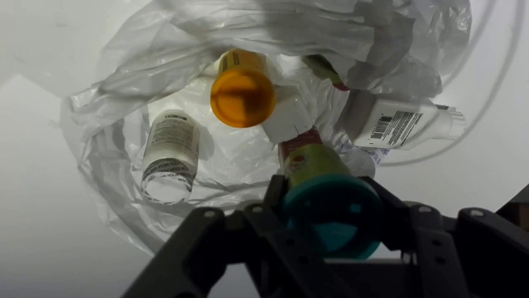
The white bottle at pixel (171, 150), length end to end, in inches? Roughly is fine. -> Estimated 4 in.
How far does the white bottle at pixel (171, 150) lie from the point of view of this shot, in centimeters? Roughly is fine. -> Around 25 cm.
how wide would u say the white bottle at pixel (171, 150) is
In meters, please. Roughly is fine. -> It measures about 0.04 m.
